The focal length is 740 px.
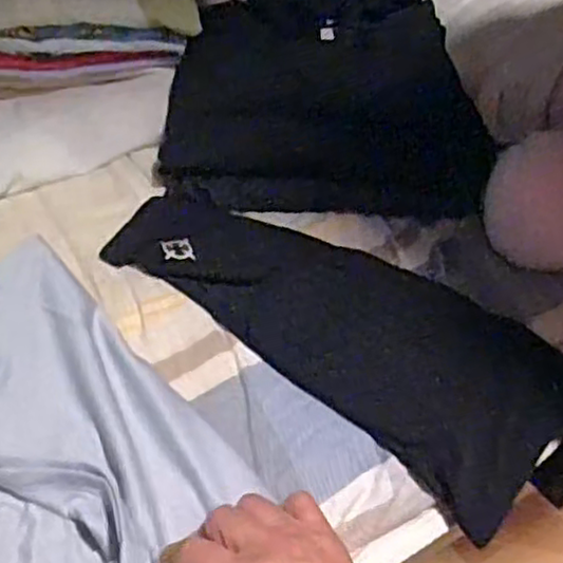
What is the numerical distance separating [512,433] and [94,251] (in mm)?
370

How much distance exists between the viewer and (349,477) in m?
0.509

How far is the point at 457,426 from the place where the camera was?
54.1 centimetres

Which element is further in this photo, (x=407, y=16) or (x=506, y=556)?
(x=506, y=556)

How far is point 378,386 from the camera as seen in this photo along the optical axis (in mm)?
544

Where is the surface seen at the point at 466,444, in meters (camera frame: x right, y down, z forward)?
(0.134, 0.118, 0.539)

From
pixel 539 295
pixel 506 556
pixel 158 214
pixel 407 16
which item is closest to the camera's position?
pixel 539 295

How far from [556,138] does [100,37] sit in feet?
1.485

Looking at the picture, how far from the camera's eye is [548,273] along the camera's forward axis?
617 mm

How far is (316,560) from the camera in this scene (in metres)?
0.388

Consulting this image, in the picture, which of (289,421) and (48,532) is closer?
(48,532)

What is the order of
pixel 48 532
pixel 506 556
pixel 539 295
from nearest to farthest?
1. pixel 48 532
2. pixel 539 295
3. pixel 506 556

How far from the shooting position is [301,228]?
0.667 meters

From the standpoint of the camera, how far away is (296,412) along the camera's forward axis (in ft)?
1.730

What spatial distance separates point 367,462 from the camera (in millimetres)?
517

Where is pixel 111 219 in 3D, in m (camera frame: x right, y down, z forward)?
(-0.155, -0.057, 0.665)

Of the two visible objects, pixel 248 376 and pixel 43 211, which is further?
pixel 43 211

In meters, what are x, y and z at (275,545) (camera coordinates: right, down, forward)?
(-0.003, 0.137, 0.385)

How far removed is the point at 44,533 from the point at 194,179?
0.359 m

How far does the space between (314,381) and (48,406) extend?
18.9 cm

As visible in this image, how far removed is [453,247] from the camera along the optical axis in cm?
63.7

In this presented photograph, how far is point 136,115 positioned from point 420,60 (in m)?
0.303

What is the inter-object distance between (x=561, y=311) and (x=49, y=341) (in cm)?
39.9
